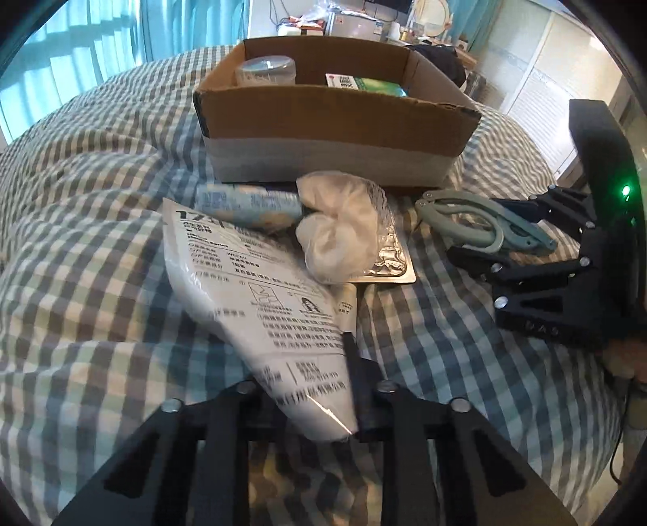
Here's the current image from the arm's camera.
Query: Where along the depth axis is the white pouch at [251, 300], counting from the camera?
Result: Roughly 9.0 cm
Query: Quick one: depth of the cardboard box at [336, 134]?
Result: Roughly 15.1 cm
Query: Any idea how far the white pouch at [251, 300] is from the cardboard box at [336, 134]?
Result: Roughly 12.9 cm
